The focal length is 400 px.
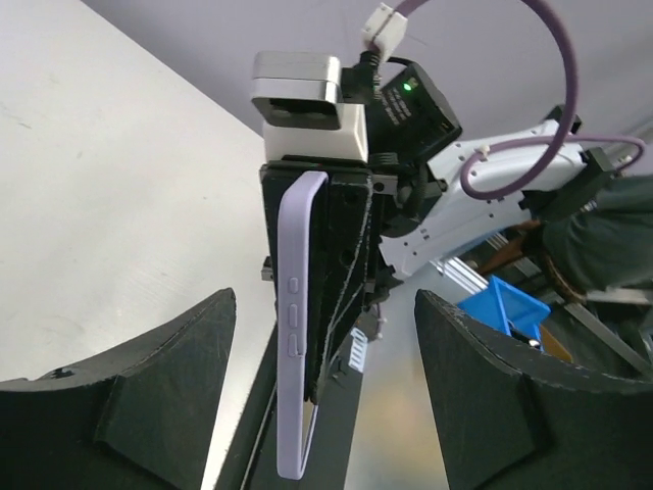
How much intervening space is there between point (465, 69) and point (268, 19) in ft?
1.149

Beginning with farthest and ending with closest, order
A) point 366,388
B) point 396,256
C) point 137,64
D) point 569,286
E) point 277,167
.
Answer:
point 569,286 > point 137,64 > point 366,388 > point 396,256 > point 277,167

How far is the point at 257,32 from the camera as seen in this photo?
2.297ft

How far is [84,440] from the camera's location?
58 millimetres

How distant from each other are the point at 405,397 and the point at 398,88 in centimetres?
53.7

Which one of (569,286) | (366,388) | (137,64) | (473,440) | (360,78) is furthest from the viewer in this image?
(569,286)

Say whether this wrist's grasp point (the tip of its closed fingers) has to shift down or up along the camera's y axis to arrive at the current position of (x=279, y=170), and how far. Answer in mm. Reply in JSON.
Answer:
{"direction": "up", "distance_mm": 62}

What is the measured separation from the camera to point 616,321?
344.6 cm

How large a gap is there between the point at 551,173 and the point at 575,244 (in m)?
1.565

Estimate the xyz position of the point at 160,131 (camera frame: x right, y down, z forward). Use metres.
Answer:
(-0.268, -0.192, 0.635)

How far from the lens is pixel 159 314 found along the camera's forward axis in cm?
49.0

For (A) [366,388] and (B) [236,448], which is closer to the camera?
(B) [236,448]

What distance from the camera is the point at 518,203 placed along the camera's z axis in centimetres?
48.1

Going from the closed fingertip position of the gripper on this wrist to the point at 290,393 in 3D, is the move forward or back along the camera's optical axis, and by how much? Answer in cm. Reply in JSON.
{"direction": "forward", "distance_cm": 3.2}

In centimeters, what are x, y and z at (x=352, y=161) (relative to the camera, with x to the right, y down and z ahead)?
(1.4, -5.2, 23.1)

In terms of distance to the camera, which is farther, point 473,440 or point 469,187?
point 469,187

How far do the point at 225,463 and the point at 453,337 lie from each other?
1.449ft

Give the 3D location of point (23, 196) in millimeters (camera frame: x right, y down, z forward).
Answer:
(-355, -64, 461)

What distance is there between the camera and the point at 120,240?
0.507m

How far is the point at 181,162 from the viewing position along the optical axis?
0.629 m

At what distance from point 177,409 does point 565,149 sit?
0.454 meters

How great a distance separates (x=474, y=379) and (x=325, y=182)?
0.152 meters

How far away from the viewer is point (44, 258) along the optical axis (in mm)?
442

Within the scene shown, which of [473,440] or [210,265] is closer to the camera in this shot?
[473,440]

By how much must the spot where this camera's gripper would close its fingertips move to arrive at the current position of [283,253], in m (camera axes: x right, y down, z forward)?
(-0.017, -0.016, 0.013)

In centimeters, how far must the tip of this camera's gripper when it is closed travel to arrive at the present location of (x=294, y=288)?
1.9

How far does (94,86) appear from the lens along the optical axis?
601mm
